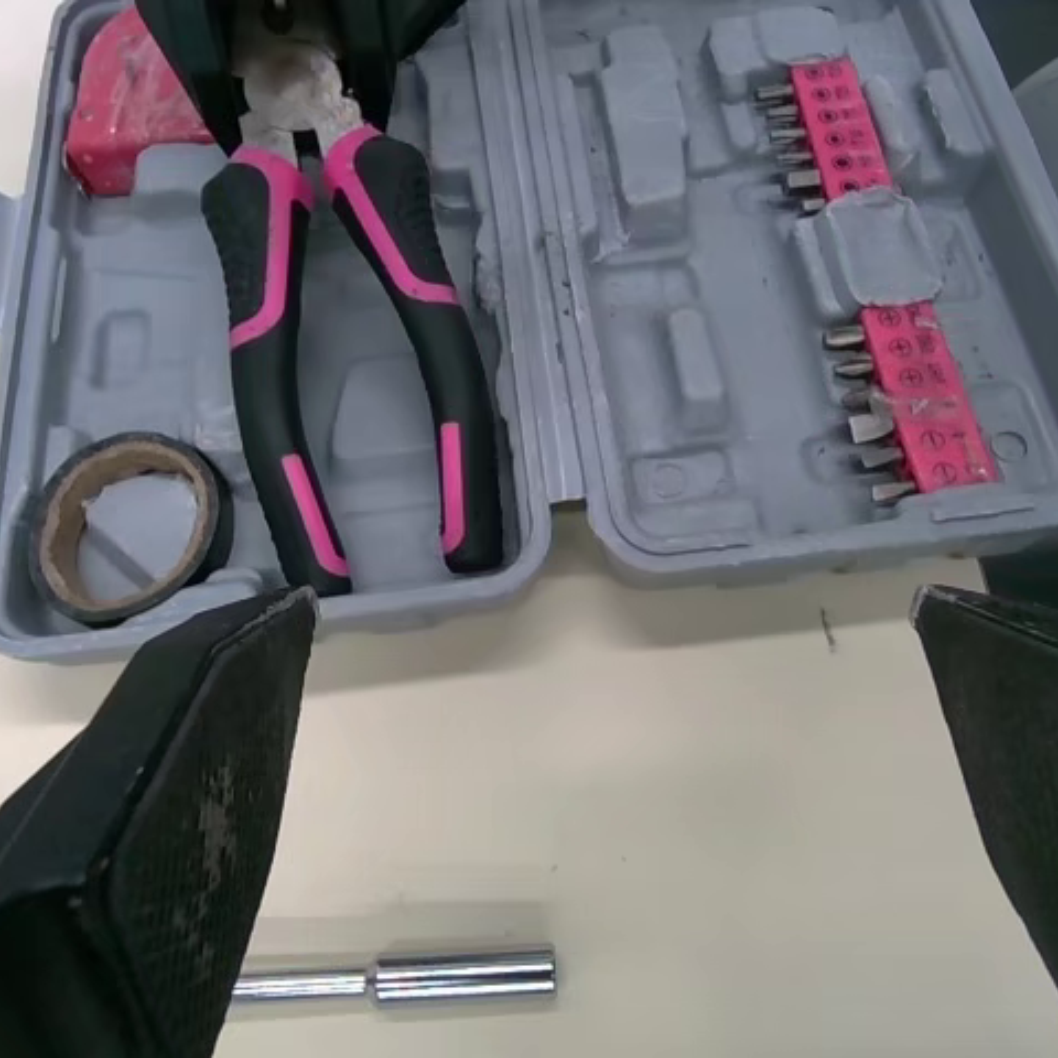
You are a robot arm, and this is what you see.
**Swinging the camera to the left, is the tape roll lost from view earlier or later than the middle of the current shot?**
later

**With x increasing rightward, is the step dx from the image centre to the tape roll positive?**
no

